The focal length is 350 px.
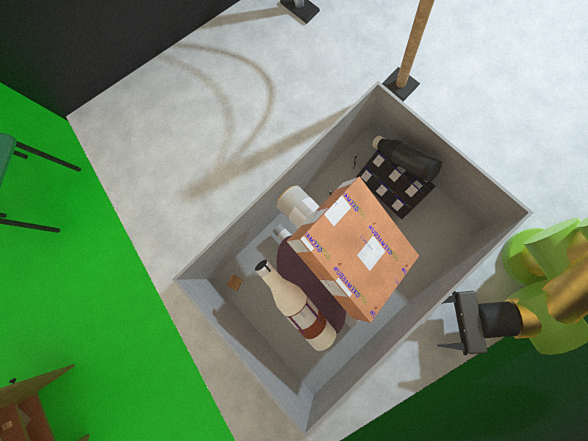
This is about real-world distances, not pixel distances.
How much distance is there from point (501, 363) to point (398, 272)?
2.077 feet

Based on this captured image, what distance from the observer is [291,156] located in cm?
97.3

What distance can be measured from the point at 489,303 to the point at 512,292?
13.5 centimetres

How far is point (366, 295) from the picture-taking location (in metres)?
0.66

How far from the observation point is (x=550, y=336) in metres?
0.71

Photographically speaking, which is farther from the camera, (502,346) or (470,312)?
(502,346)

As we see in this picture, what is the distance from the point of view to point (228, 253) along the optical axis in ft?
2.88

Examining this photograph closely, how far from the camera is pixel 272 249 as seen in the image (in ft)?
3.07

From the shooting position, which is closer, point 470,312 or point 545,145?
point 470,312

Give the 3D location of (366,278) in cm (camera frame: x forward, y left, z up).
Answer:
(66.0, -13.5, -10.9)

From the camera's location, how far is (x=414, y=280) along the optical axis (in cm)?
87.9

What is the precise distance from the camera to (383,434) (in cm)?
107.7

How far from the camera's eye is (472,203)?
82.0 centimetres

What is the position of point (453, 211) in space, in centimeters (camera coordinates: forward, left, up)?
(89.3, -40.2, 2.3)

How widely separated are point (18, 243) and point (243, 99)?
6.251 feet

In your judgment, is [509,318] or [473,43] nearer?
[509,318]

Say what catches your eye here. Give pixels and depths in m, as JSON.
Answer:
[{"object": "box", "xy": [355, 249], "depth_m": 0.657}, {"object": "block", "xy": [234, 282], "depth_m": 0.917}, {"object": "bottle", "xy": [409, 158], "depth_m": 0.755}]

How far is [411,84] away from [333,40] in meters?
0.26
